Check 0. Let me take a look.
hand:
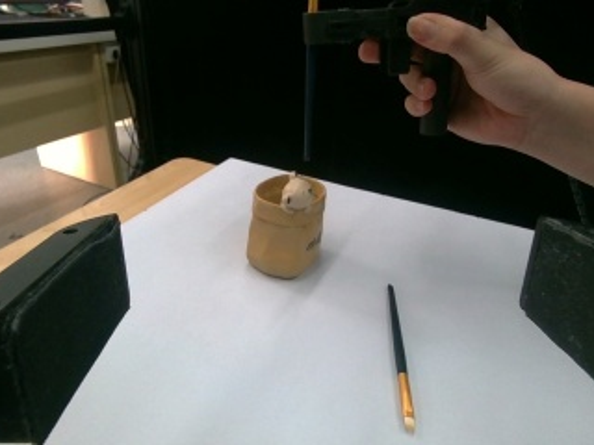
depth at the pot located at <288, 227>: 37.1 centimetres
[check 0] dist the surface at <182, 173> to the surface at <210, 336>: 37.1 centimetres
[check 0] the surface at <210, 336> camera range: 33.0 centimetres
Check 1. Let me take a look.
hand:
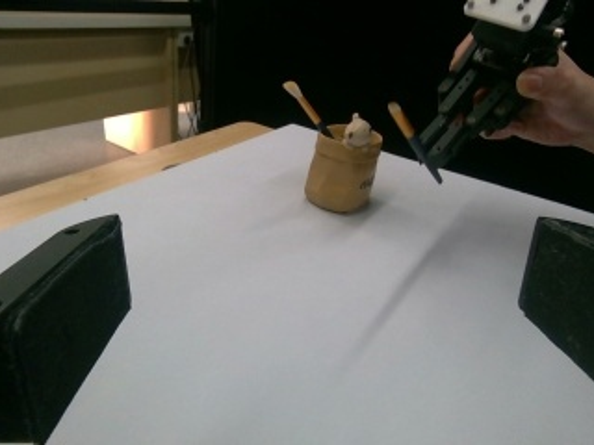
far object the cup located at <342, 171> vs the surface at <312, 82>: the surface at <312, 82>
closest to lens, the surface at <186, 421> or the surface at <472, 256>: the surface at <186, 421>
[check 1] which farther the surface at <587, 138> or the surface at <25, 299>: the surface at <587, 138>
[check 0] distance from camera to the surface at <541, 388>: 31.1 centimetres
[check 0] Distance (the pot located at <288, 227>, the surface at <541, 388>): 23.7 centimetres
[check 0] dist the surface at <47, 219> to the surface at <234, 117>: 104.7 centimetres
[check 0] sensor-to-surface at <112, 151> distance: 186.5 centimetres
